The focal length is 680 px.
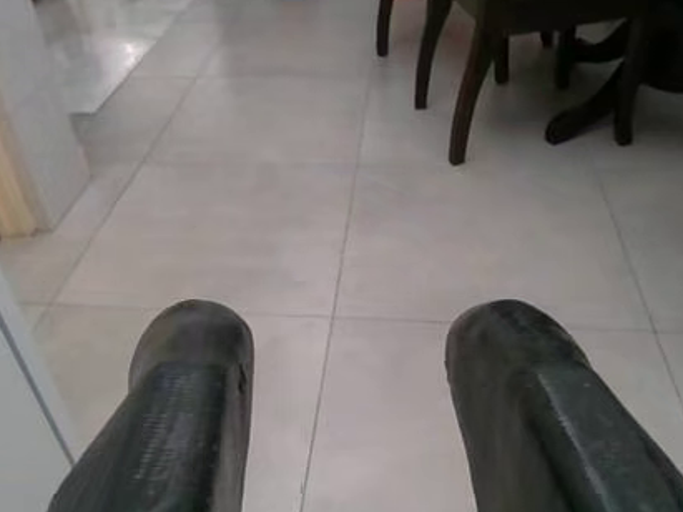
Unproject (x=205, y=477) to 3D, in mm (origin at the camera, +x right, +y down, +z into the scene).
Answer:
(-12, 20, 60)

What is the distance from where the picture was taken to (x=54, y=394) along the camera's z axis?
0.52m

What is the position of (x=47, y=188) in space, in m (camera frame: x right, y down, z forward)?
(-0.613, -0.140, 1.405)

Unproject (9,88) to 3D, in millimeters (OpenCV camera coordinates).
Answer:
(-628, -315, 1281)

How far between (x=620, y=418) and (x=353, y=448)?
948 mm

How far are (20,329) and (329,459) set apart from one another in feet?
1.93

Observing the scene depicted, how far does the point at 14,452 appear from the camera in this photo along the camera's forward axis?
0.46 metres

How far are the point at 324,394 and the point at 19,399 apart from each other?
63.3cm

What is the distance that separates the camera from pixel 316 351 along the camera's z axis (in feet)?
3.72

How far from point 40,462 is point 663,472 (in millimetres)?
523

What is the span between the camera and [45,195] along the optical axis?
4.585ft

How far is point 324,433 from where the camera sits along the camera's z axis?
1.00 metres

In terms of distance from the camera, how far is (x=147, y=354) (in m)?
0.08

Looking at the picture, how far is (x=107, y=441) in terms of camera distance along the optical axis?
6.4 cm

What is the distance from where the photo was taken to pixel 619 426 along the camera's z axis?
69mm

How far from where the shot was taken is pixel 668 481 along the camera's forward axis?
0.07 meters
